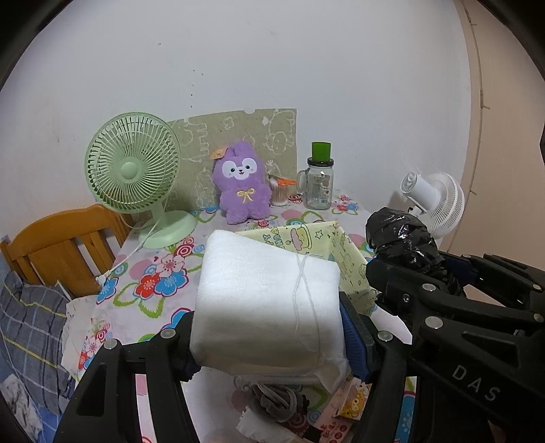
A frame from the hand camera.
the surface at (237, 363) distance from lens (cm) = 7.1
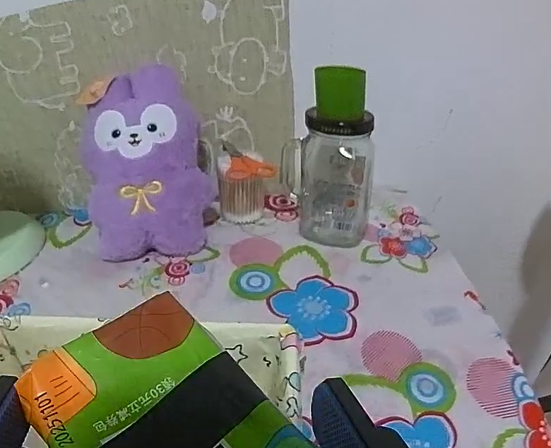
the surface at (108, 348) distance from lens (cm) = 10.1
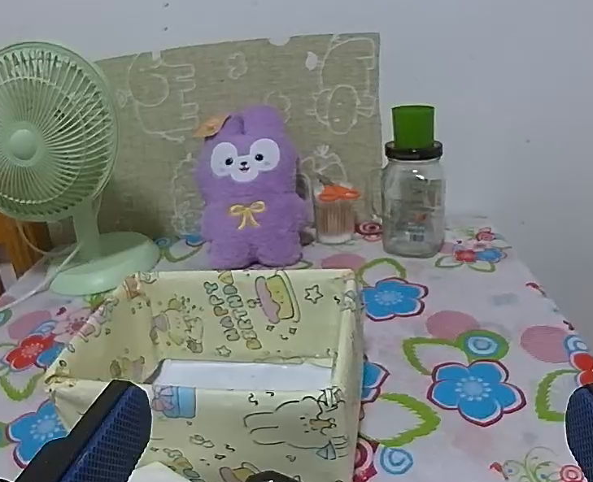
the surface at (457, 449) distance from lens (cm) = 32.0
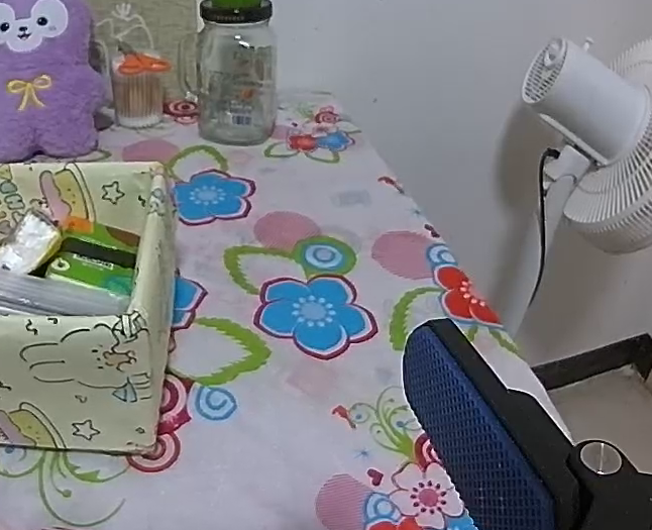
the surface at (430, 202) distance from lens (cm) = 90.3
